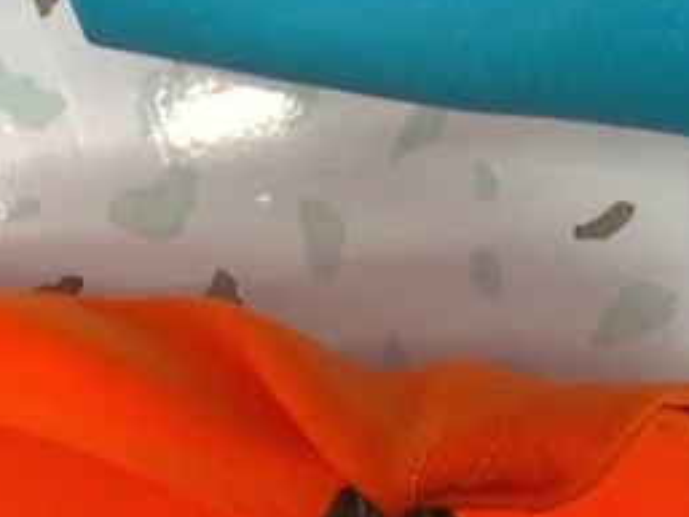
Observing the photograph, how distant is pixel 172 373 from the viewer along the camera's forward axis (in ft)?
0.655

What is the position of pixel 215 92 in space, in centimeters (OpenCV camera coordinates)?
(-2.7, -3.5, 23.3)

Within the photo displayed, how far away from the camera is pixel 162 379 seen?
0.655 ft

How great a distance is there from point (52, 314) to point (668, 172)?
0.442ft

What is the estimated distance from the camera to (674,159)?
0.764 ft

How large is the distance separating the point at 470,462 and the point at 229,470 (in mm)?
62

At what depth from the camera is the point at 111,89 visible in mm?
233

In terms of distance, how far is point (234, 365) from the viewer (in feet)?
0.653

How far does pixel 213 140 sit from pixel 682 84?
0.350 feet

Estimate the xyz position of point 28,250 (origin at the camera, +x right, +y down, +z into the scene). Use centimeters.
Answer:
(-6.9, -0.1, 23.7)

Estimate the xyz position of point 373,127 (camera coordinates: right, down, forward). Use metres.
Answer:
(0.007, -0.028, 0.233)

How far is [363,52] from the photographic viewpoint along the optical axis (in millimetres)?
165

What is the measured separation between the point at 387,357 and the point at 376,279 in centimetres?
1.8

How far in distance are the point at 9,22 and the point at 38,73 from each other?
12 mm

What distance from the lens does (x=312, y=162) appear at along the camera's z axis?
0.234 metres

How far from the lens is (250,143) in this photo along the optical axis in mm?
234

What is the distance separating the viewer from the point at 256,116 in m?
0.233

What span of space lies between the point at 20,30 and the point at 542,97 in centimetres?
12.0
